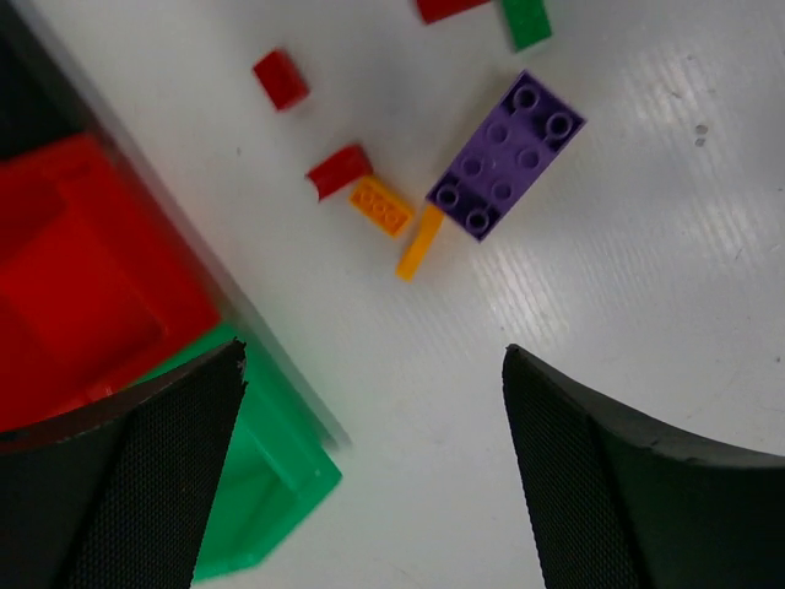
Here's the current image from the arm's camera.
Which direction should the yellow brick at (x=374, y=199) be nudged, left or right, to bring it sideways toward the purple brick at (x=530, y=125) in the picture? right
Once the picture is given a quarter turn to the right, is the yellow brick at (x=374, y=199) positioned lower or higher than the purple brick at (x=530, y=125)? higher
